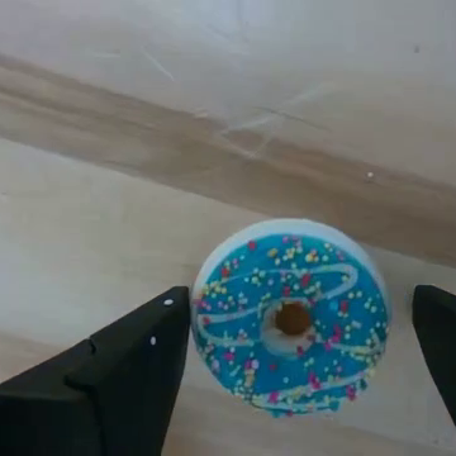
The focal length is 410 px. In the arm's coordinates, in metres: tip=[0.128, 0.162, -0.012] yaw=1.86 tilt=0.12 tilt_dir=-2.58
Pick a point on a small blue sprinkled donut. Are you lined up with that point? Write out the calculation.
Small blue sprinkled donut: at (290, 318)
Going straight down, the gripper lands at: (302, 301)
Error right in the image: about -0.004 m
Error up in the image: about 0.002 m
Image right, in the arm's axes = (cos(yaw), sin(yaw)) = (cos(1.86), sin(1.86)) = (-0.285, 0.958)
Image up, in the arm's axes = (-sin(yaw), cos(yaw)) = (-0.958, -0.285)
Move = error right * image right + error up * image up = -0.004 * (-0.285, 0.958) + 0.002 * (-0.958, -0.285) = (-0.001, -0.004) m
Target = tip + move = (0.128, 0.162) + (-0.001, -0.004) = (0.127, 0.158) m
Distance to move = sqrt((-0.001)^2 + (-0.004)^2) = 0.004 m
Lined up (within 0.02 m)? 0.004 < 0.02, so yes
